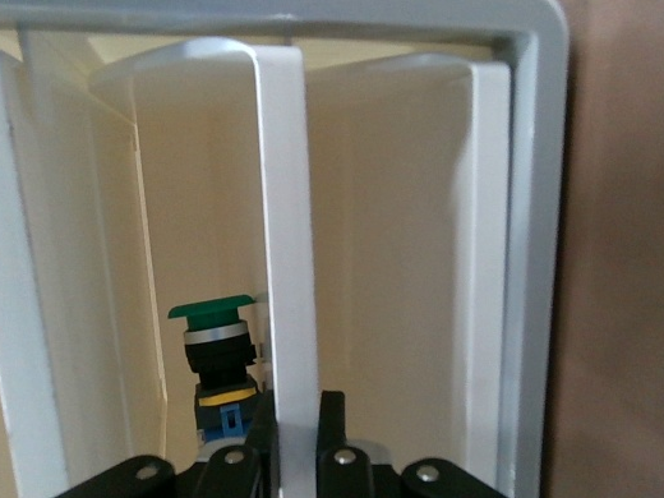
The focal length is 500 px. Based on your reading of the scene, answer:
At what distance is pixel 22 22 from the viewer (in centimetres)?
10.9

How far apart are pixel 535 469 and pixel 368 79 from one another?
15.0 cm

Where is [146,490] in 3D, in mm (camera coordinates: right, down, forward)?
(-39, 51, 104)

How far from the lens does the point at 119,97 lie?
0.214 metres

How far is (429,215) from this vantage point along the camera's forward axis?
19.9cm

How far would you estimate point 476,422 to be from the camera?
6.68 inches

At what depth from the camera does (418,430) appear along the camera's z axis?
22.4 centimetres

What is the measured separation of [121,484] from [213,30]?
0.106 m

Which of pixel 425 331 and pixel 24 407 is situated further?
pixel 425 331

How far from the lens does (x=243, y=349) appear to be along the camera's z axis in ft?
0.661

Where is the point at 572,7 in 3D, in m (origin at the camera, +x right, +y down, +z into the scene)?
(0.072, -0.073, 0.147)

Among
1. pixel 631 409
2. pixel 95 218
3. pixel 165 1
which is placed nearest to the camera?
pixel 165 1

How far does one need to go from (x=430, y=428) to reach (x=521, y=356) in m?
0.066

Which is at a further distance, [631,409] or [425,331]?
[425,331]

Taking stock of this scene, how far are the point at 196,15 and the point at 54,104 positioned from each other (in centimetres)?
6.3

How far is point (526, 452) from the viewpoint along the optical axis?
17.3cm

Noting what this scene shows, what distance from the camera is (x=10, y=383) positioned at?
0.125 metres
